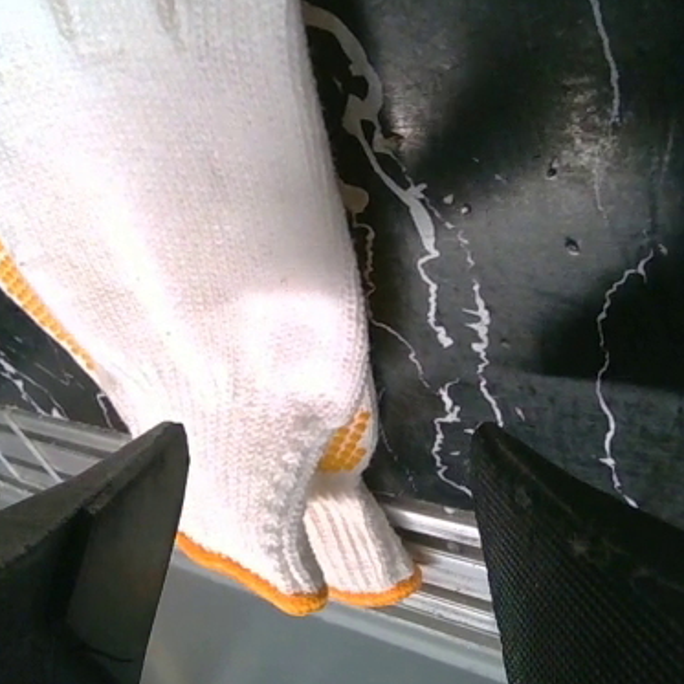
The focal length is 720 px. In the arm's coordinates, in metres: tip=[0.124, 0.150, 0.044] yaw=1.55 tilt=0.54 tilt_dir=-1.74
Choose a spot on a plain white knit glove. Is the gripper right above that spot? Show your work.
Plain white knit glove: pixel (96, 50)
Spot straight below the gripper: (404, 337)
Gap right in the image ≈ -0.063 m
Gap up in the image ≈ 0.061 m
Image right, in the arm's axes = (cos(yaw), sin(yaw)) = (cos(1.55), sin(1.55)) = (0.021, 1.000)
Image up, in the arm's axes = (-sin(yaw), cos(yaw)) = (-1.000, 0.021)
Move = gap right × image right + gap up × image up = -0.063 × (0.021, 1.000) + 0.061 × (-1.000, 0.021) = (-0.062, -0.062) m
Target = tip + move = (0.124, 0.150) + (-0.062, -0.062) = (0.062, 0.088) m
Distance to move = √((-0.062)² + (-0.062)²) = 0.088 m
Lined up (within 0.02 m)? 0.088 ≥ 0.02, so no
